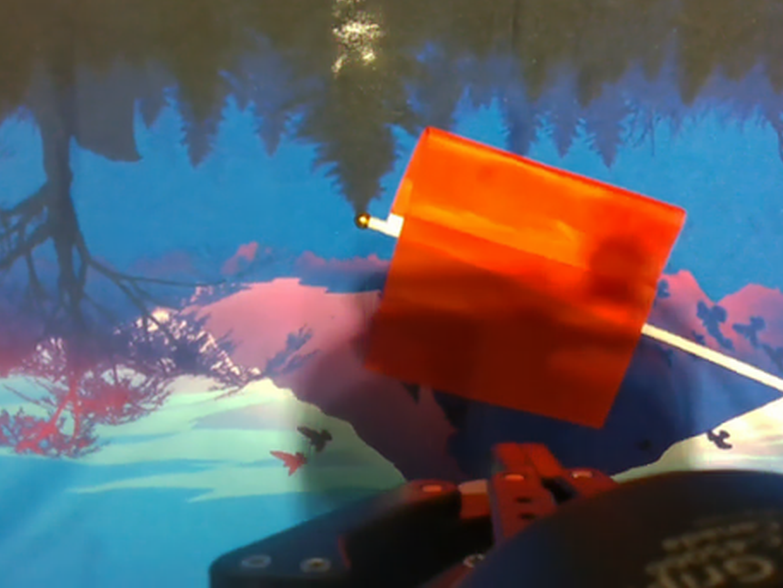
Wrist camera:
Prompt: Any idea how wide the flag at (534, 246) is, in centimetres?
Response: Roughly 14.1 centimetres.

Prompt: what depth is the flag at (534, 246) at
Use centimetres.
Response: About 41.7 centimetres from the camera.

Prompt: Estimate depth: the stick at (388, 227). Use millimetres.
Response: 414 millimetres.

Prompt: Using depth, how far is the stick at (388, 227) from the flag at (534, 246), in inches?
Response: Best guess: 3.1 inches.

